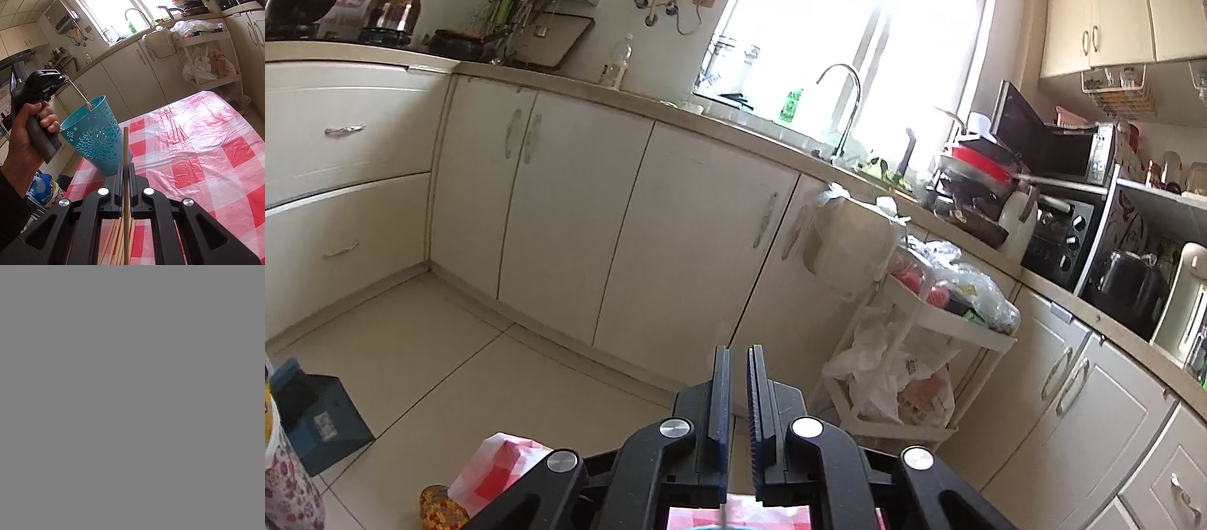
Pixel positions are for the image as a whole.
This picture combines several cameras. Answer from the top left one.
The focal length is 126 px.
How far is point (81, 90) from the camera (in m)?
1.191
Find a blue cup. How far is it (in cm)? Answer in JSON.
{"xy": [97, 140], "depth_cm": 23.5}
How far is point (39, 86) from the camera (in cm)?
17.2
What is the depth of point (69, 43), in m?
1.292
